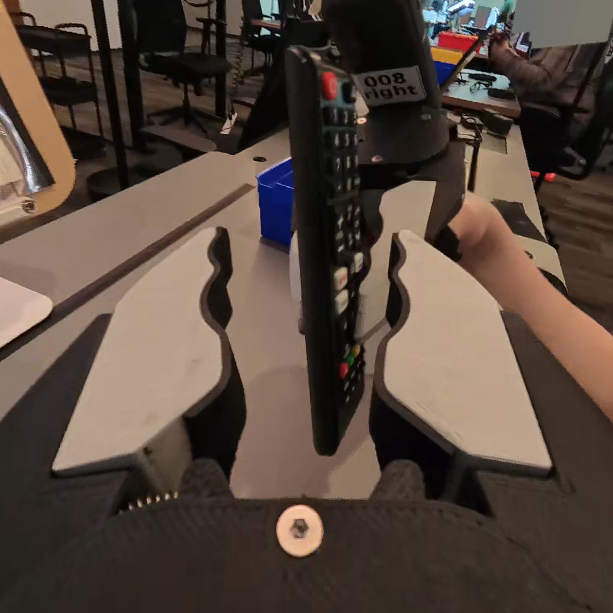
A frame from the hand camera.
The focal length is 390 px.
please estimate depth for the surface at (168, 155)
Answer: I'd estimate 1.401 meters.
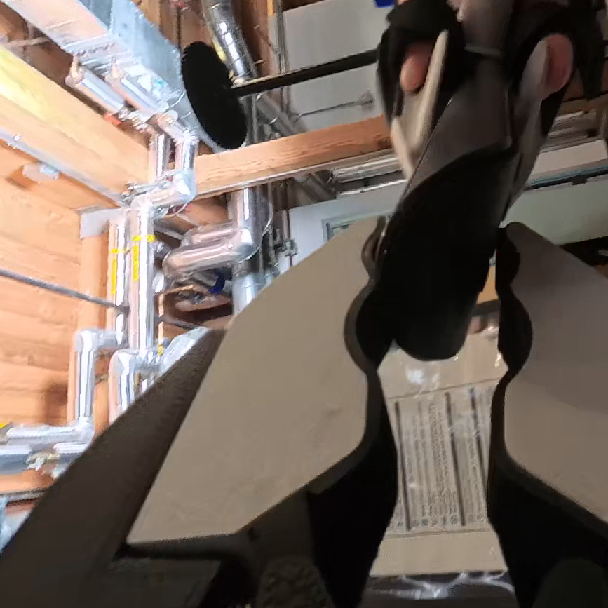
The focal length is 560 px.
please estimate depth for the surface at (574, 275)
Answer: I'd estimate 0.098 meters.
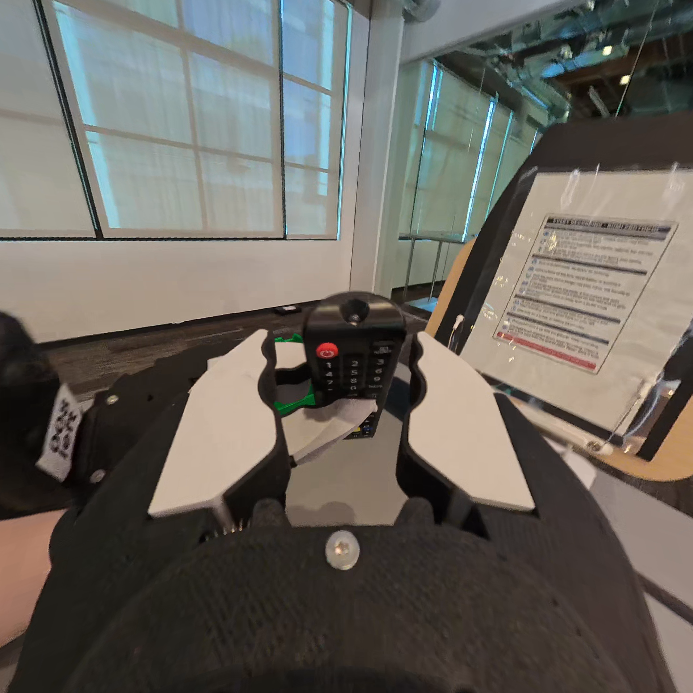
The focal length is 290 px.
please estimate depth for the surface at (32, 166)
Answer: I'd estimate 1.846 meters.
